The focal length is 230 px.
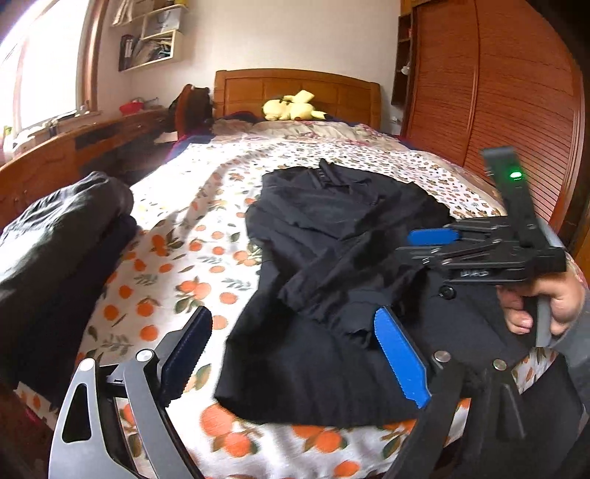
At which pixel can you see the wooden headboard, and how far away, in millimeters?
(295, 83), 1568 millimeters

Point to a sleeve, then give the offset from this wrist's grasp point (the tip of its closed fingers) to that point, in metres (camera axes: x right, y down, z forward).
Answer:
[325,273], offset (0.035, -0.007, 0.122)

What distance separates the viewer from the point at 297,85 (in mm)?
1578

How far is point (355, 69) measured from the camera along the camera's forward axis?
1.572 metres

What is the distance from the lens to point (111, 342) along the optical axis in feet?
0.520

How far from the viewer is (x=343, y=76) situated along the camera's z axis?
158.1 centimetres

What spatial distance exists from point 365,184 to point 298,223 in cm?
29.9

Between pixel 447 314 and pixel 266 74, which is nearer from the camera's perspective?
pixel 447 314

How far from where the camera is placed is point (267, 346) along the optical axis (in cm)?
17.6

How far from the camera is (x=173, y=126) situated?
60.29 inches

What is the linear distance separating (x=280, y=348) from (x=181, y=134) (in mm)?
1301

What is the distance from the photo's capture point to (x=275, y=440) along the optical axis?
4.57 inches

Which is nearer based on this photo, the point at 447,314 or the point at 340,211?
the point at 447,314

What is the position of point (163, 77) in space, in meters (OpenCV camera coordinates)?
(-1.199, -1.573, 1.385)

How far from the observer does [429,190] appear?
65.7 cm

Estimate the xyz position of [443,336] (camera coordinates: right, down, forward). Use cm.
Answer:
(16.0, 9.5, 19.2)

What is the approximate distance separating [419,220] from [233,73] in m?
1.960

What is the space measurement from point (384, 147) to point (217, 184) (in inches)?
44.66
